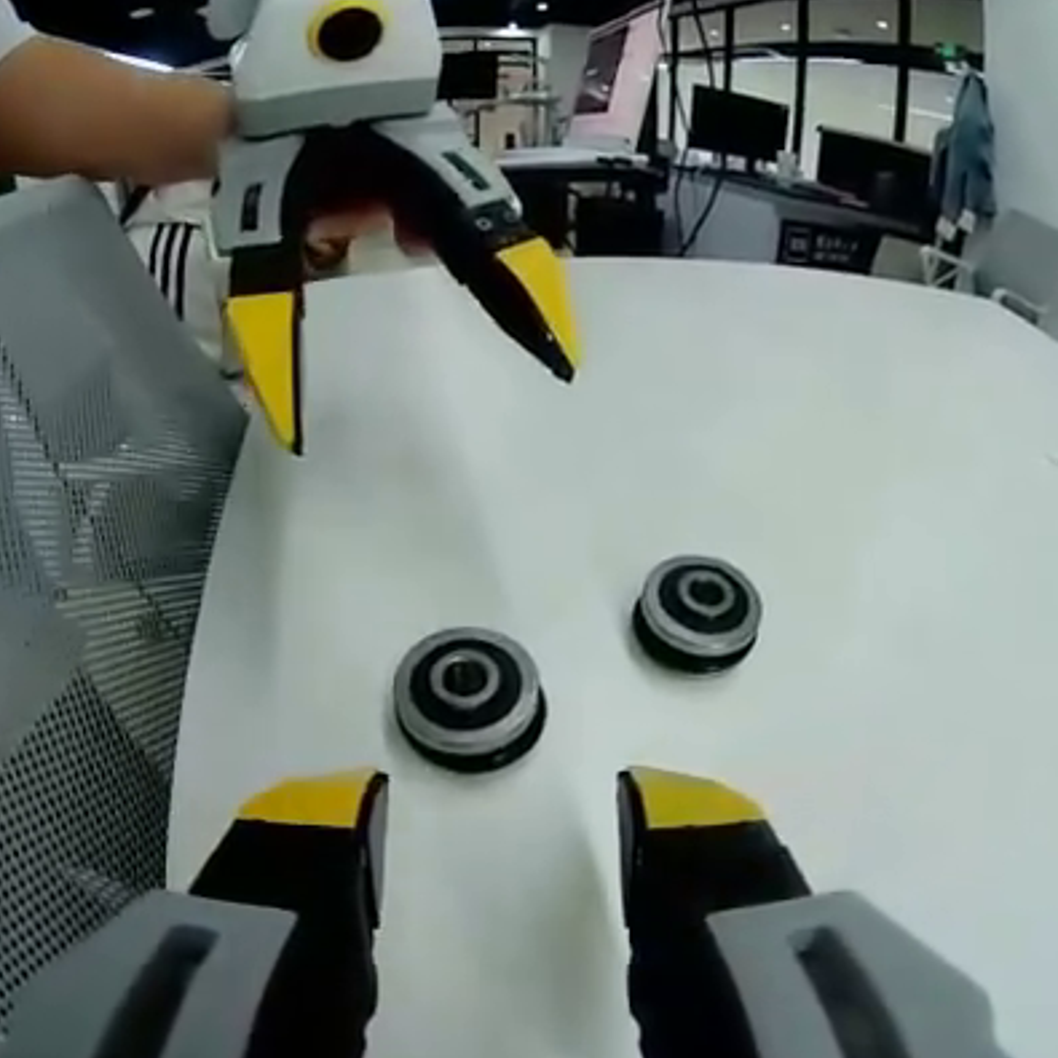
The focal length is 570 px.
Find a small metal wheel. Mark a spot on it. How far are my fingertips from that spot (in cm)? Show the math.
Where the fingertips would meet: at (498, 769), depth: about 12.5 cm
Small metal wheel: at (467, 687), depth: about 15.2 cm
Ahead = object depth - fingertip depth = 15.2 - 12.5 = 2.7 cm
Right of the fingertips: about -0.8 cm
Down from the fingertips: about -1.3 cm
Distance = sqrt(ahead^2 + right^2 + down^2) = sqrt(2.7^2 + (-0.8)^2 + (-1.3)^2) = 3.1 cm
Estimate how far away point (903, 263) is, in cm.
158.1
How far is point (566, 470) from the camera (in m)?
0.27
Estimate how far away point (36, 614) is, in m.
0.16
